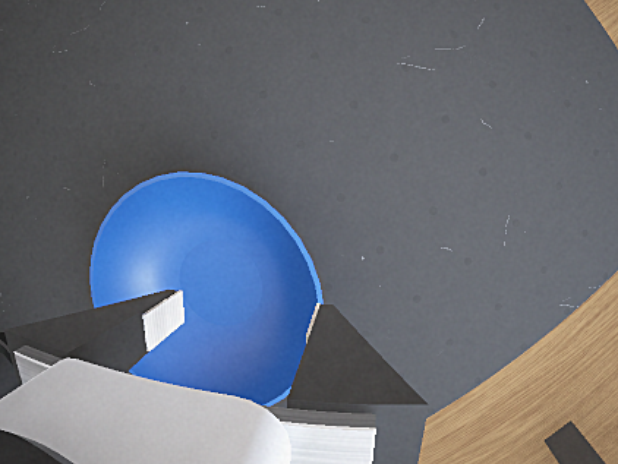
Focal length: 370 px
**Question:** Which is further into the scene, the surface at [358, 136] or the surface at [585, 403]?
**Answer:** the surface at [585, 403]

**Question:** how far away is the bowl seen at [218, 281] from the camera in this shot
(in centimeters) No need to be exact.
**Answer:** 28 centimeters

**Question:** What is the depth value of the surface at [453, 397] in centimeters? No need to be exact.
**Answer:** 27 centimeters

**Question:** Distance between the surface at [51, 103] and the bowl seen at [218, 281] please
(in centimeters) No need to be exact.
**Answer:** 24 centimeters

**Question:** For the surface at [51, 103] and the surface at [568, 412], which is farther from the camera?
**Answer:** the surface at [568, 412]

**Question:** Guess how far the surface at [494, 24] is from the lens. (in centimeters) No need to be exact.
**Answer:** 23 centimeters

